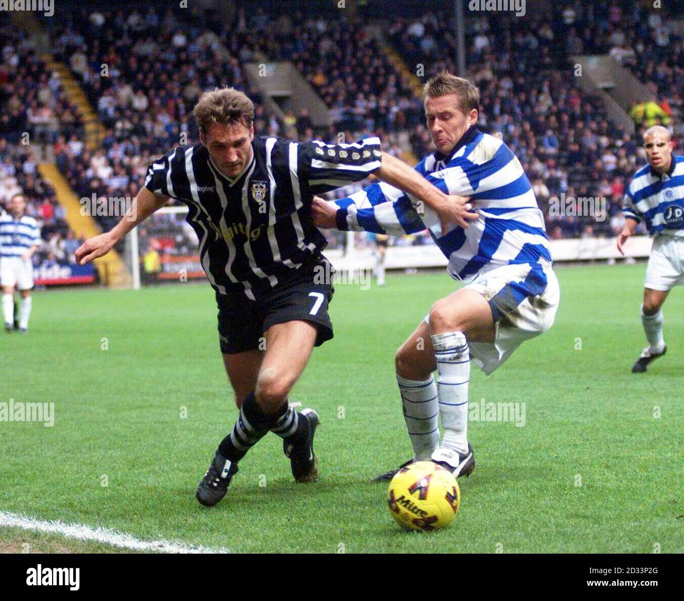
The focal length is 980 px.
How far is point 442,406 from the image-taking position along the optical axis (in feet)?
16.3

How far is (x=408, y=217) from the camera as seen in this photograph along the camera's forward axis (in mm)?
5141

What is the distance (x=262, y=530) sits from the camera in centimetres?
432

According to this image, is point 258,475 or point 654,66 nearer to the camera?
point 258,475

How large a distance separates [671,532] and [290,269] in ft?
7.32

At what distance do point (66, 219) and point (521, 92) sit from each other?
15821mm

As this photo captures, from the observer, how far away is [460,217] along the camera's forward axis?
190 inches

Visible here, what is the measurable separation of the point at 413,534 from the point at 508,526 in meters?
0.41

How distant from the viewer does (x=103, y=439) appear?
22.0 feet

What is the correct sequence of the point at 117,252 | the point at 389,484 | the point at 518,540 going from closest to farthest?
the point at 518,540 → the point at 389,484 → the point at 117,252

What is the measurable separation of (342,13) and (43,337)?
24.3 metres

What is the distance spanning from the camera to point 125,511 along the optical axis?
4730 mm

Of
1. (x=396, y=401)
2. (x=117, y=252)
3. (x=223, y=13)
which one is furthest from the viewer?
(x=223, y=13)

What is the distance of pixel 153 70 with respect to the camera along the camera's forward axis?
32.0 metres

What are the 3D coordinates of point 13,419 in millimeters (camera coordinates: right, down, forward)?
(-2548, 924, 7605)

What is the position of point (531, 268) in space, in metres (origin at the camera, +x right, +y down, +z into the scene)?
(0.99, -0.17, 5.15)

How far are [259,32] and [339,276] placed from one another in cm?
1132

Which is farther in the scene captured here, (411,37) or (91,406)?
(411,37)

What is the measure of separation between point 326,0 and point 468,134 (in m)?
32.3

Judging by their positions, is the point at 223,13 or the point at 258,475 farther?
the point at 223,13

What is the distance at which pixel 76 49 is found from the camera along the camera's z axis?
104 ft

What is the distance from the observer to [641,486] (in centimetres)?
488

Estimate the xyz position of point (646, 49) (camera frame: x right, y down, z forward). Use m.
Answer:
(10.92, -9.01, 35.19)
